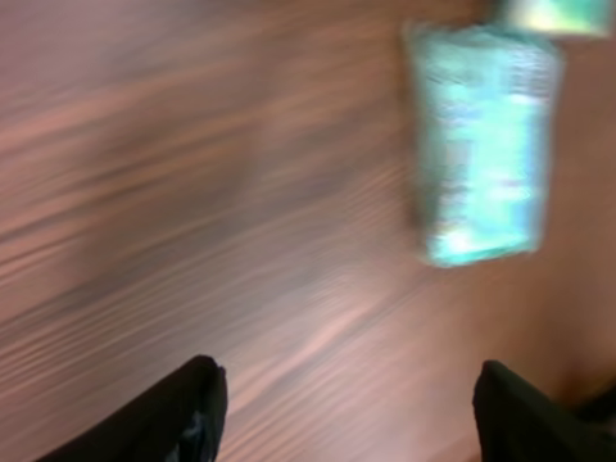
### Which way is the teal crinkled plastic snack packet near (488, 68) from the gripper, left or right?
Right!

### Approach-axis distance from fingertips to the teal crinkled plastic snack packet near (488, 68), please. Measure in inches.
5.7 inches from the fingertips.

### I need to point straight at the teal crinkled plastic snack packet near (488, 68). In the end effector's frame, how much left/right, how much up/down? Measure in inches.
It's 2.7 inches right and 2.2 inches up.

